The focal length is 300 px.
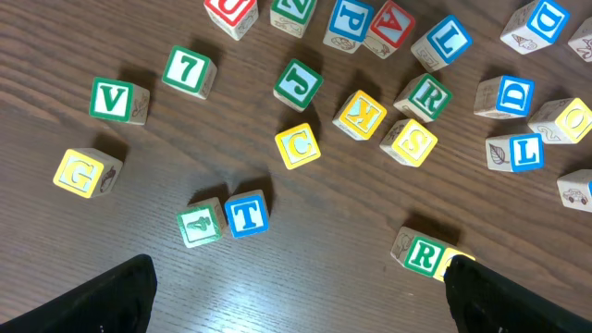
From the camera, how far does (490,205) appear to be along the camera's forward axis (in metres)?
0.289

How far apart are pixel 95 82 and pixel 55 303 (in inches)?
8.34

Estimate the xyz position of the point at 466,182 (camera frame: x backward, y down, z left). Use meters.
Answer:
(-0.285, 0.015, -0.161)

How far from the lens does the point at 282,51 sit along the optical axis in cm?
26.4

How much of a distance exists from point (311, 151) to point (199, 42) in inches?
5.35

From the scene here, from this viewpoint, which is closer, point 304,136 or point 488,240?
point 304,136

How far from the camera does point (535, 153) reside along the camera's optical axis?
256 mm

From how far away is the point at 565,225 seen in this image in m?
0.296

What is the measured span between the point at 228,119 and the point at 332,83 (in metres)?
0.098

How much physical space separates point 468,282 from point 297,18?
0.714ft

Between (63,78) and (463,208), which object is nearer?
(63,78)

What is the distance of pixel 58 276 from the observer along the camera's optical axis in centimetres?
26.3

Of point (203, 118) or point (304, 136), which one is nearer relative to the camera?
point (304, 136)

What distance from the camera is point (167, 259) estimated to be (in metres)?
0.270

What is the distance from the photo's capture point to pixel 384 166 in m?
0.278

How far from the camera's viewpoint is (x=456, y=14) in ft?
0.895

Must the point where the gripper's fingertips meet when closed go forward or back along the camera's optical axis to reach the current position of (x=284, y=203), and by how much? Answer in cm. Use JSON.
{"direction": "forward", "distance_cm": 17.8}

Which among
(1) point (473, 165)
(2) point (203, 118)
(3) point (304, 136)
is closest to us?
(3) point (304, 136)

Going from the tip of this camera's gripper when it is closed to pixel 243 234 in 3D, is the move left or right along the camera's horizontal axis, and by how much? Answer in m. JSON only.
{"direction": "left", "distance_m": 0.043}

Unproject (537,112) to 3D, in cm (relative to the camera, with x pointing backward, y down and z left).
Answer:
(-28.3, -5.2, -22.8)

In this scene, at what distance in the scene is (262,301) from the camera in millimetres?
279

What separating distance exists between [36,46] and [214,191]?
0.190 metres

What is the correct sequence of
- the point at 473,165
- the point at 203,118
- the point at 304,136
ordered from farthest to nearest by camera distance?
the point at 473,165, the point at 203,118, the point at 304,136

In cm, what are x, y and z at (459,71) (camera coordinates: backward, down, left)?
(-27.7, -8.8, -14.9)

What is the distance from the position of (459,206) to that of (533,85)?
121mm

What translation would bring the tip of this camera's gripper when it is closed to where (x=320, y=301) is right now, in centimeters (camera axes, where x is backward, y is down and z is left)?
(-18.8, 9.3, -2.2)

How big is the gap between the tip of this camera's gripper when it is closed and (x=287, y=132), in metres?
0.157
